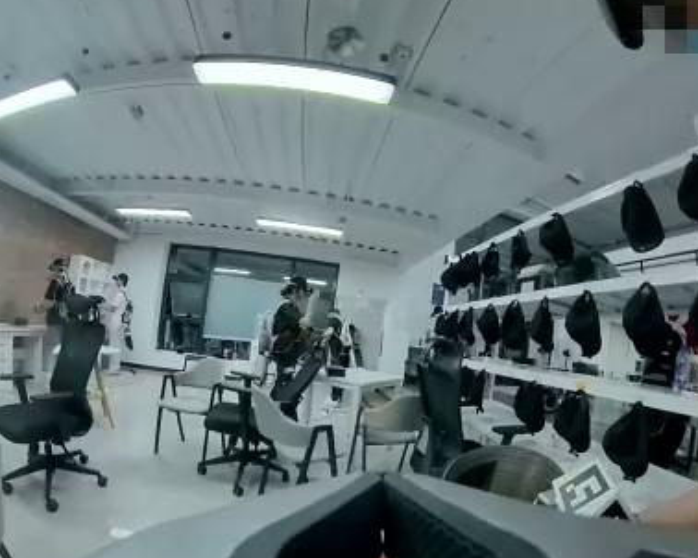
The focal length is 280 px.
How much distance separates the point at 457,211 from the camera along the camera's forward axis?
360.6 cm

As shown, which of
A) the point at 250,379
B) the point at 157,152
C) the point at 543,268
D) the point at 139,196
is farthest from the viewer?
the point at 139,196

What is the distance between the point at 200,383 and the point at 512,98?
329.9cm

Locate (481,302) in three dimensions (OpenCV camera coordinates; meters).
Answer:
(0.886, 0.134, 1.753)

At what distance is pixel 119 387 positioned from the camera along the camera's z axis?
3.27 metres

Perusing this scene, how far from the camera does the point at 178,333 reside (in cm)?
462.0

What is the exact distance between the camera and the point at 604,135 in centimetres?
167.2

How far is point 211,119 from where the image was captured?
95.32 inches

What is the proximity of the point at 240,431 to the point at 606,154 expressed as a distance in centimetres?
346.7

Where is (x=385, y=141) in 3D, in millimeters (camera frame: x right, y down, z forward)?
(315, -1302, 2564)

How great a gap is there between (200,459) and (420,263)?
4.30 m

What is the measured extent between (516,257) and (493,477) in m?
1.19

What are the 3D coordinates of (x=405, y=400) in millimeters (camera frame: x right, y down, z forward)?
(345, 742, 1580)

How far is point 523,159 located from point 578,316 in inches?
74.40

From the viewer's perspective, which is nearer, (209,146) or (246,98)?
(246,98)

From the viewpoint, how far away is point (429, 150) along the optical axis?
256.0 centimetres

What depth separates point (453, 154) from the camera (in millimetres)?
2520

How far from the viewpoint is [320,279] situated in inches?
195.31

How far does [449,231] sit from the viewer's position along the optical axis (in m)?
3.95

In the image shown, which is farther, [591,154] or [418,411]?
[591,154]

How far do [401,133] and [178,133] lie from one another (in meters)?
2.21

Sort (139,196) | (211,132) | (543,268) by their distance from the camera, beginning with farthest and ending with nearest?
1. (139,196)
2. (211,132)
3. (543,268)

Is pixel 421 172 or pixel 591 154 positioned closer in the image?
pixel 591 154
